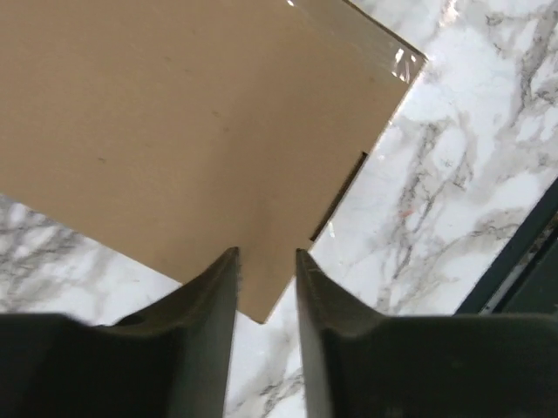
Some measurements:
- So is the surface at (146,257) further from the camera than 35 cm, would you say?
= no
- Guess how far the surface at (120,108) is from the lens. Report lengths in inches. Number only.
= 7.0
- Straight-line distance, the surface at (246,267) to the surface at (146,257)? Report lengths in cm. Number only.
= 5.7
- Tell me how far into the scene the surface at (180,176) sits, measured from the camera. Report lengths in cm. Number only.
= 18.8
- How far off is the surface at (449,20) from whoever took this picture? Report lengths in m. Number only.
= 0.247
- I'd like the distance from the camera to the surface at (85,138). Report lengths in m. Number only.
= 0.180
